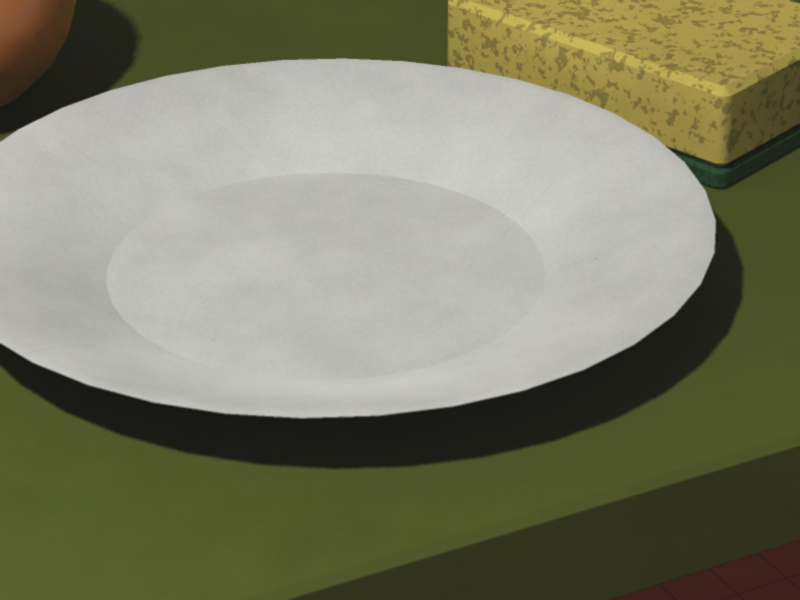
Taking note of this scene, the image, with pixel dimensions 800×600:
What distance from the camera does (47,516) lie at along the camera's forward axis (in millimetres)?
614

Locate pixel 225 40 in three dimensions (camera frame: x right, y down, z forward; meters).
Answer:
(-0.052, -0.077, 0.840)

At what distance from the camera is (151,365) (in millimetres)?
650

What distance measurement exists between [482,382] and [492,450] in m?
0.02

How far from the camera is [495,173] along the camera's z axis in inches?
29.27

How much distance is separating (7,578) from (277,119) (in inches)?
8.17

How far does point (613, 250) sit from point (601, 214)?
0.02m

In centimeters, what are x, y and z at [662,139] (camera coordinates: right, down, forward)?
(7.0, -4.3, 75.7)

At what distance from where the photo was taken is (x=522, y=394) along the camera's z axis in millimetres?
659

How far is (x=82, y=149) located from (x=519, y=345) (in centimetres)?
14.6

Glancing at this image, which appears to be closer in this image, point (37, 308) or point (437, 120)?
point (37, 308)

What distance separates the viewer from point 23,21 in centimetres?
75.7

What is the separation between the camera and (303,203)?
737mm

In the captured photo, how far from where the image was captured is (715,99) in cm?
74.0

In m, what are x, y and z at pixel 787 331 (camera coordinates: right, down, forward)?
(0.094, 0.008, 0.685)

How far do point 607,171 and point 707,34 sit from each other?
63 millimetres

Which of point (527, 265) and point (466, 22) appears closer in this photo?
point (527, 265)

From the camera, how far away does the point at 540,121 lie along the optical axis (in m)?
0.75

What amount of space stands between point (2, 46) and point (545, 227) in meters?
0.15

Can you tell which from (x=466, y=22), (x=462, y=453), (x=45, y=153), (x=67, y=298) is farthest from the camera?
(x=466, y=22)

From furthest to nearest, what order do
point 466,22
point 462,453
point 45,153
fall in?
1. point 466,22
2. point 45,153
3. point 462,453

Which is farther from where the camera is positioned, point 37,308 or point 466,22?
point 466,22

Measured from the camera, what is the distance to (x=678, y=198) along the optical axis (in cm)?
70.9
